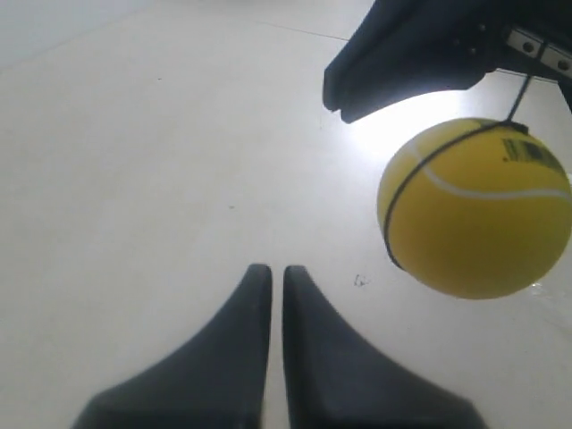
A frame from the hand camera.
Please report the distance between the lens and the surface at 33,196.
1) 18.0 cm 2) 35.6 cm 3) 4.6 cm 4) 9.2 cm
2
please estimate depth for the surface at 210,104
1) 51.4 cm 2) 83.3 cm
1
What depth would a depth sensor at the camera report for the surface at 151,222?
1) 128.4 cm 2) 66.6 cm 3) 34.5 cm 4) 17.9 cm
3
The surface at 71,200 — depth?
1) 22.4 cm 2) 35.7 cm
2
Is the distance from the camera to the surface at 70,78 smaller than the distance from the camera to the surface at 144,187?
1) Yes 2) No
2
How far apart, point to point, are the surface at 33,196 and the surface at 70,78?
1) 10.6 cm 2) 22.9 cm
2
